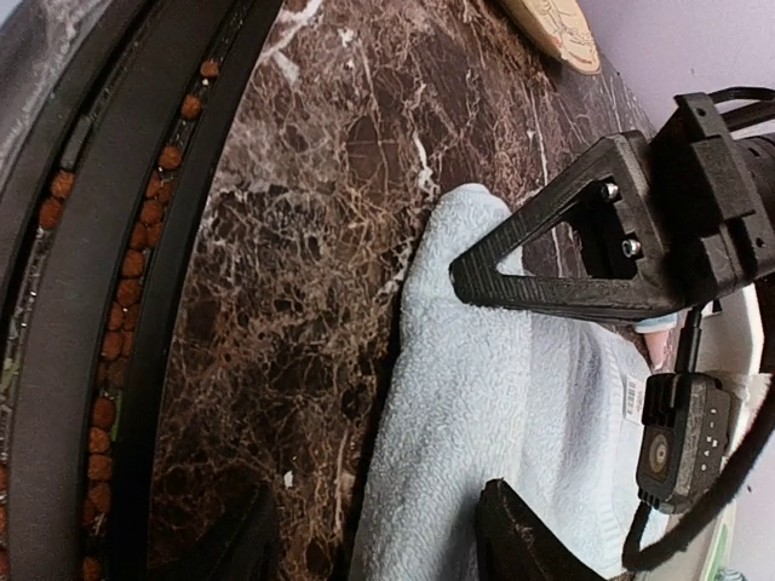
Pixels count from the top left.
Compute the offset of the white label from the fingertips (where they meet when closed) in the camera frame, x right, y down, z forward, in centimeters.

[19.3, 2.0, 16.7]

